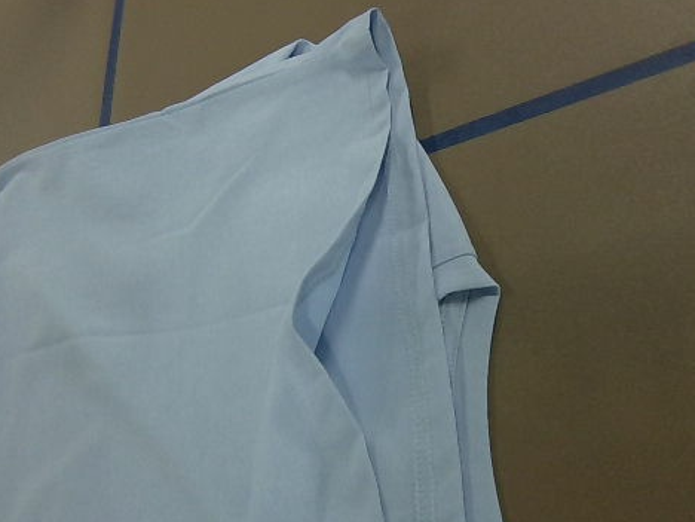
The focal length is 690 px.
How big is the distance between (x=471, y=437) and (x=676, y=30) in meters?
0.202

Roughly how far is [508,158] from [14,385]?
1.082ft

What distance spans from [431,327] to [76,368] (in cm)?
22.7

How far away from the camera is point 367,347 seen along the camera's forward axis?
0.321 m

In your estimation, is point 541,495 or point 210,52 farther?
point 210,52

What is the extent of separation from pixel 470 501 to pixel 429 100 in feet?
0.651

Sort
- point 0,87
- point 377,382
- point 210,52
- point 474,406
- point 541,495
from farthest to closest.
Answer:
point 0,87, point 210,52, point 377,382, point 474,406, point 541,495

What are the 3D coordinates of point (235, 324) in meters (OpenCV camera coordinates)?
(-0.059, 0.033, 0.367)

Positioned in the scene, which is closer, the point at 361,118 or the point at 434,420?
the point at 434,420

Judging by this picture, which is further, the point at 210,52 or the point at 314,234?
the point at 210,52

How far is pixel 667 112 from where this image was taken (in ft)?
0.939

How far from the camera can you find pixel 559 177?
0.302m

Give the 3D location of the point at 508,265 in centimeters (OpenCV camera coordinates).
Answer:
(7.1, 0.2, 30.0)

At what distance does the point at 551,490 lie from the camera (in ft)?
0.847

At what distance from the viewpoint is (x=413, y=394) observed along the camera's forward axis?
0.300m

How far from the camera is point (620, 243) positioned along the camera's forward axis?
0.277 metres

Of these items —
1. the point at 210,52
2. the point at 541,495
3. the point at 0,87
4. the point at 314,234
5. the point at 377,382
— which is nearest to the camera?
the point at 541,495

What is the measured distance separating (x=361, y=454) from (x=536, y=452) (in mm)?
78

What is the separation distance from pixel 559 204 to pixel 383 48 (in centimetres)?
14.4

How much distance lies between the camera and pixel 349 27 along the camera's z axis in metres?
0.385

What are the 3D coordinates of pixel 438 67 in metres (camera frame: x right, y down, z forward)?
(0.049, -0.103, 0.361)

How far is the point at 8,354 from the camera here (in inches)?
17.82

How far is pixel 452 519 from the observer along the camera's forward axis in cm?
27.2
